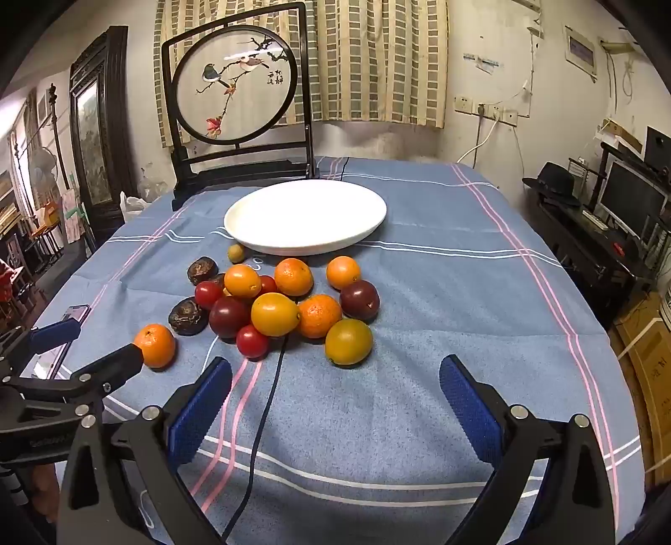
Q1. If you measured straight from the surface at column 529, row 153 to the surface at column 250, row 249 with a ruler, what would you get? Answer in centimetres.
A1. 139.4 cm

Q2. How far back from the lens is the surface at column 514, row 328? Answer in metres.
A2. 0.226 m

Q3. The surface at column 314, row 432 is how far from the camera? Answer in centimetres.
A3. 16.9 cm

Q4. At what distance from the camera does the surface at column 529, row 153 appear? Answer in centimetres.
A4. 91.7 cm

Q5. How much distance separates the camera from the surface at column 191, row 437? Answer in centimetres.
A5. 6.5 cm

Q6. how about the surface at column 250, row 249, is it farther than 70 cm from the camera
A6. No

